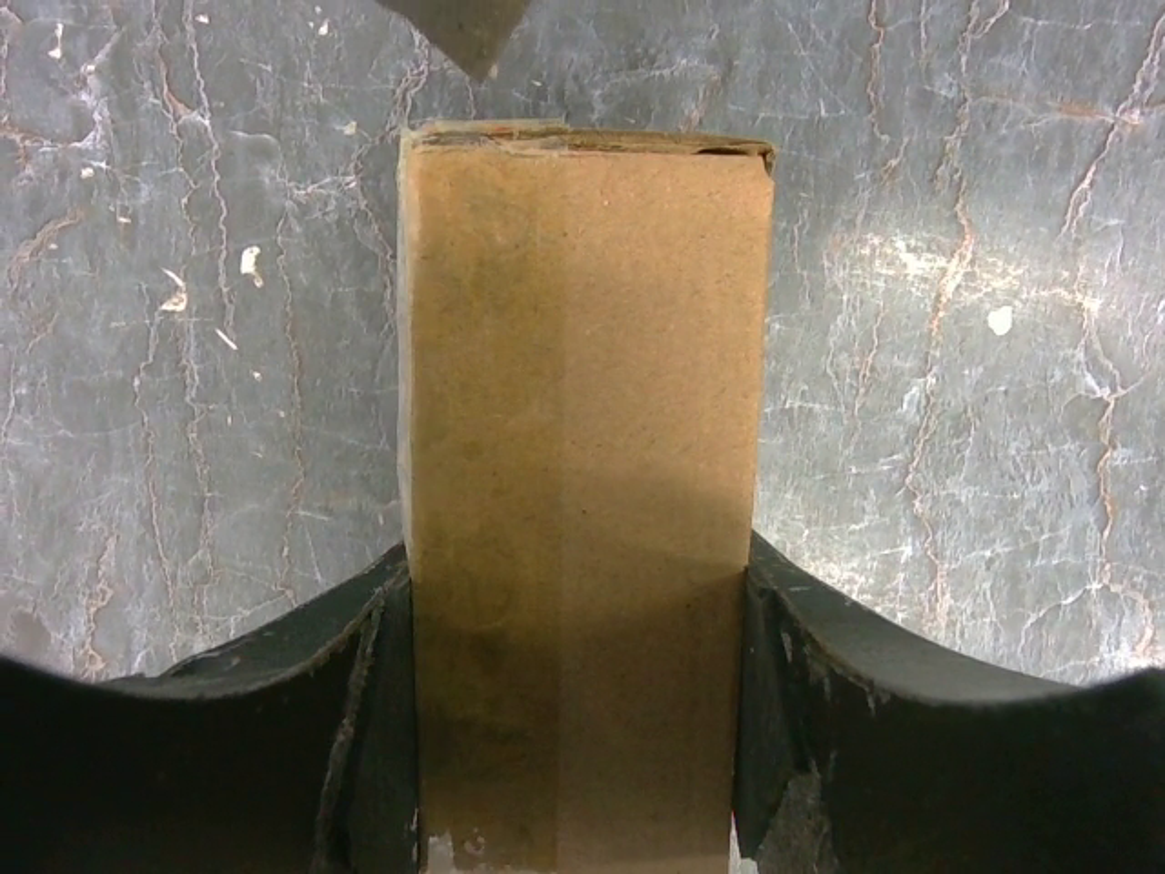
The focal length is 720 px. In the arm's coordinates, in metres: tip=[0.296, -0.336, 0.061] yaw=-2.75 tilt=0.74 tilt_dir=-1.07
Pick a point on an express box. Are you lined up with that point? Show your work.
Express box: at (579, 456)
Where the gripper would land if lowered straight down: (582, 532)
Gap right in the picture ≈ 0.005 m
Gap up in the picture ≈ 0.023 m
Picture right, in the arm's axes = (cos(yaw), sin(yaw)) = (cos(-2.75), sin(-2.75)) = (-0.924, -0.382)
Picture up, in the arm's axes = (-sin(yaw), cos(yaw)) = (0.382, -0.924)
Move = gap right · picture right + gap up · picture up = 0.005 · (-0.924, -0.382) + 0.023 · (0.382, -0.924) = (0.004, -0.023) m
New position = tip + move = (0.296, -0.336) + (0.004, -0.023) = (0.300, -0.359) m
Distance to move = √(0.004² + (-0.023)²) = 0.023 m
Lined up (within 0.02 m)? 0.023 ≥ 0.02, so no
